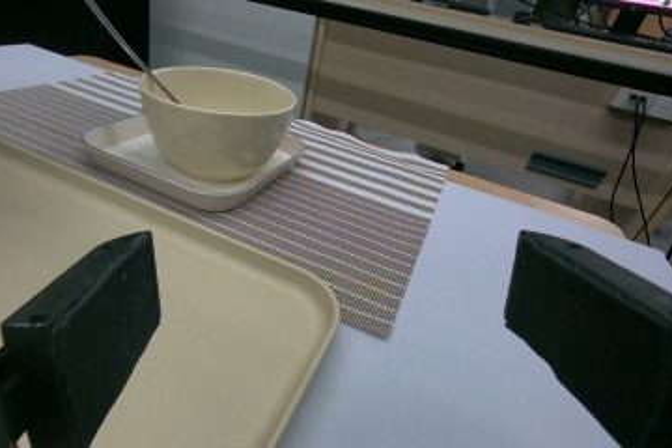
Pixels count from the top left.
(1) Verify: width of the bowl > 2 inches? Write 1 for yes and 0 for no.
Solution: 1
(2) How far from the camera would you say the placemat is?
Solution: about 12.4 inches
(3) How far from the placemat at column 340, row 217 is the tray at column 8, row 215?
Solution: about 8.7 inches
